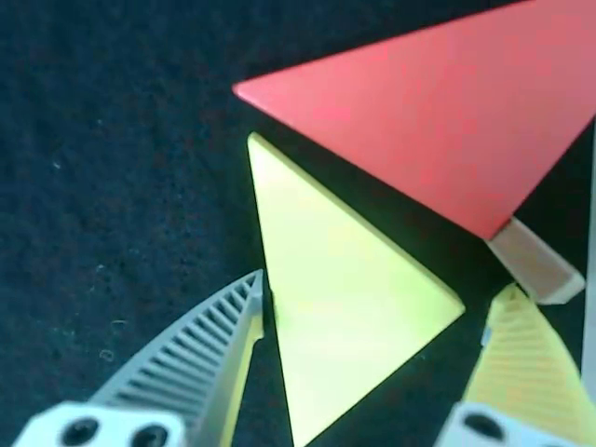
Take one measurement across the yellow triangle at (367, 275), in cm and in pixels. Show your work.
Real span ≈ 4.0 cm
Opposite edges: (273, 291), (423, 267)
Span in pixels = √((423 - 273)² + (291 - 267)²) = 152 px
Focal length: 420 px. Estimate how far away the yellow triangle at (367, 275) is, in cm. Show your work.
Distance = focal length × real span / span in pixels = 420 × 4.0 / 152 = 11.1 cm
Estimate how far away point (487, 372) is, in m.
0.086
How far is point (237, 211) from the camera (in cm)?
10.9
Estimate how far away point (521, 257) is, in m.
0.095
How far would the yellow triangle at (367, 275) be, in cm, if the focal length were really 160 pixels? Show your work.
Distance = focal length × real span / span in pixels = 160 × 4.0 / 152 = 4.2 cm
